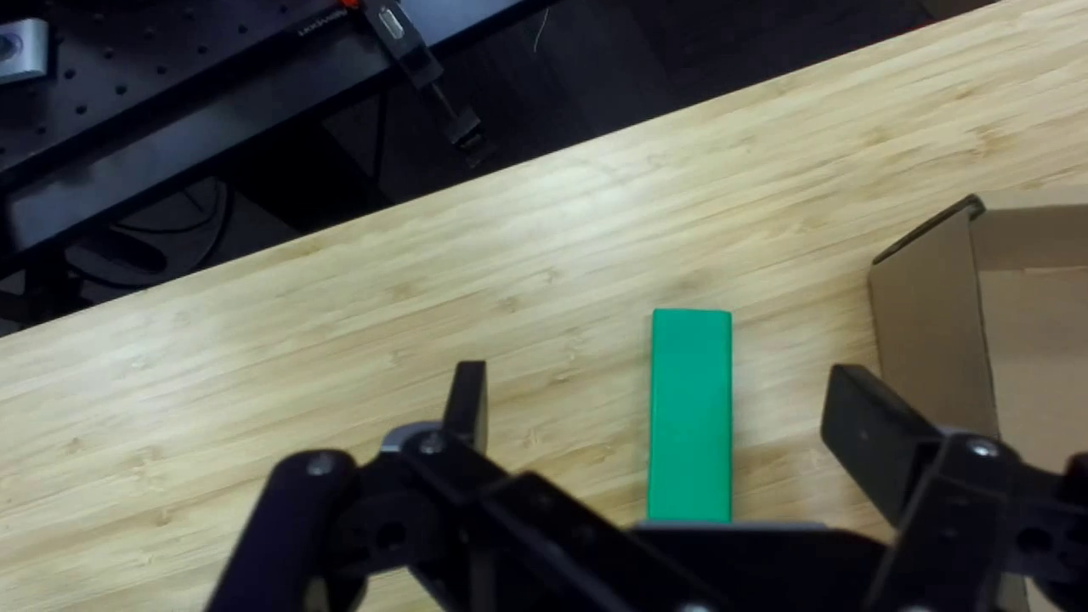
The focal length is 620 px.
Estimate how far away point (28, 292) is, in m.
0.385
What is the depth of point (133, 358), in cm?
27.8
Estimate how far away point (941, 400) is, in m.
0.195
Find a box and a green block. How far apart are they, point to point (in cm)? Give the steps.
Box: at (1014, 385), depth ~ 23.2 cm
Green block: at (689, 494), depth ~ 22.6 cm
Difference across the image ~ 12.8 cm
Depth difference = 23.2 - 22.6 = 0.6 cm
Total distance = sqrt(difference across the image**2 + depth difference**2) = sqrt(12.8**2 + 0.6**2) = 12.8 cm
